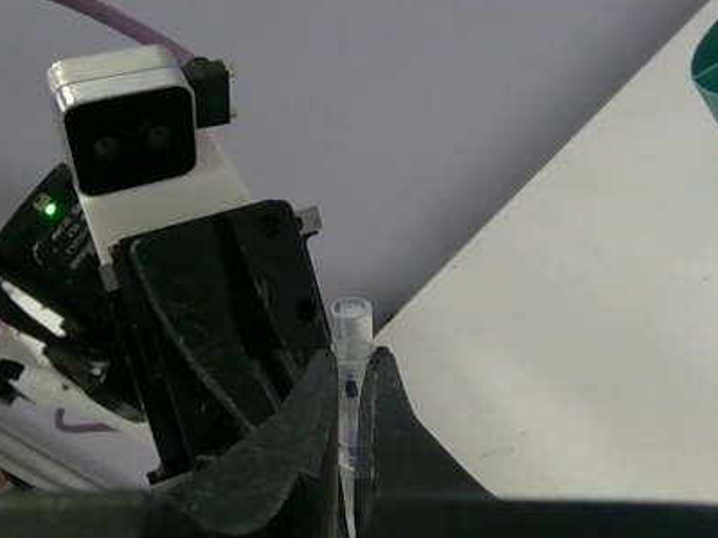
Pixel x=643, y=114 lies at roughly 72 centimeters from the camera.
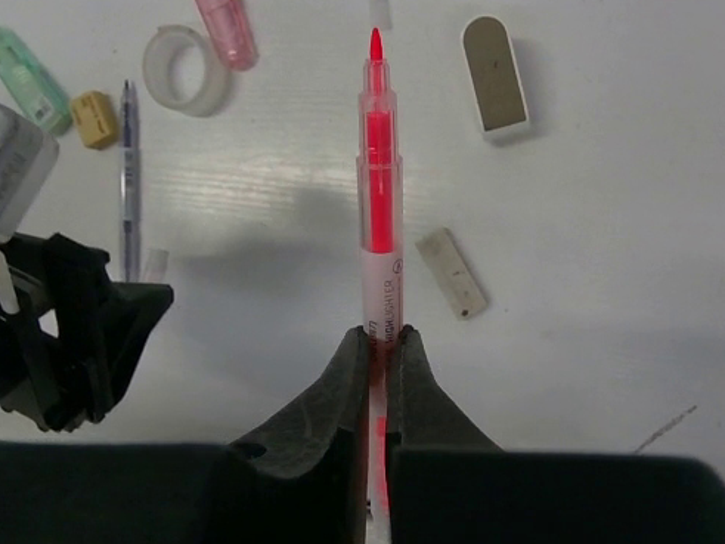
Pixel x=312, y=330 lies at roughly 38 centimeters from the camera.
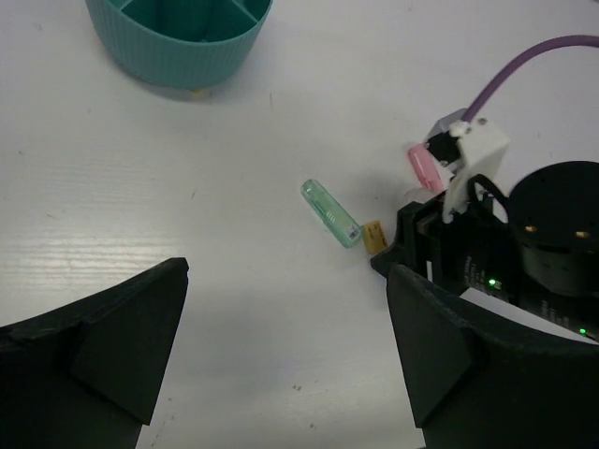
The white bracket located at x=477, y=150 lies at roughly 26 centimeters from the camera.
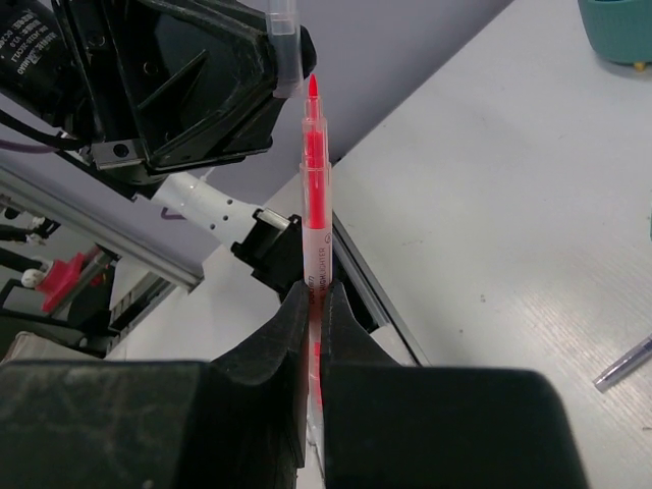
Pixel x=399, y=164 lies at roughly 60 centimeters from the camera.
